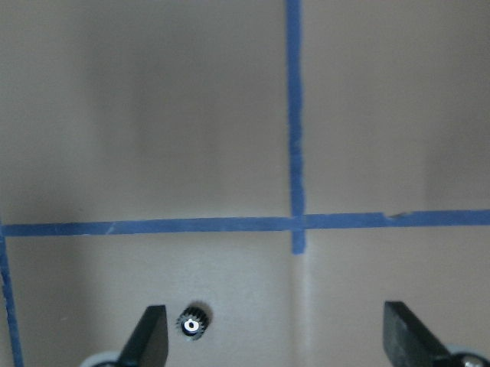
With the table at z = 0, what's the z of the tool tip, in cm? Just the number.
8.6
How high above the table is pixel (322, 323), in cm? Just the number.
0.0
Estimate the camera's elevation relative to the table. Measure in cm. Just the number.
23.7
